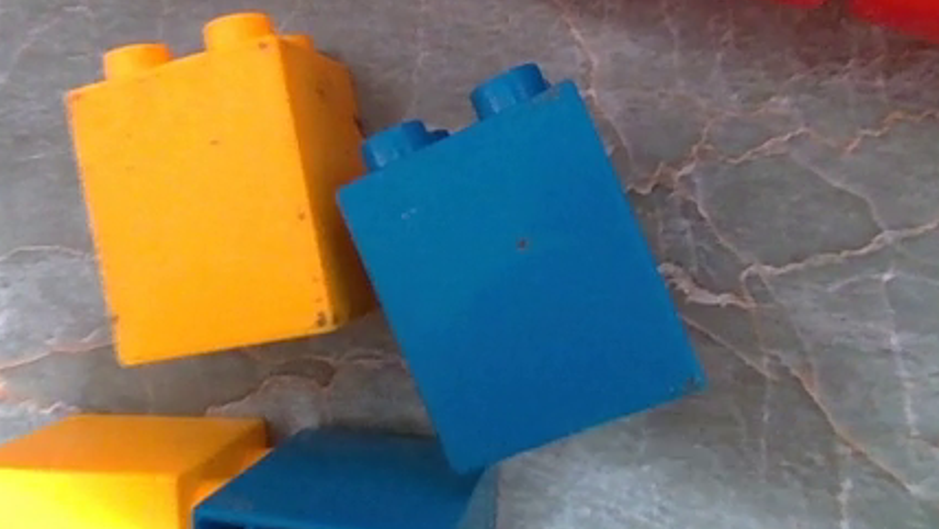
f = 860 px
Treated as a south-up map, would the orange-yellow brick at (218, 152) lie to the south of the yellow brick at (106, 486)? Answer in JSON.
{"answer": "yes"}
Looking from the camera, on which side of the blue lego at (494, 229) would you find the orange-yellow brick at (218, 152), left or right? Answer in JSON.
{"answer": "left"}
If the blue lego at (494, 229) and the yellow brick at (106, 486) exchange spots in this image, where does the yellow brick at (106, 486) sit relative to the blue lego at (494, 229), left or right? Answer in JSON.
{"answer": "right"}
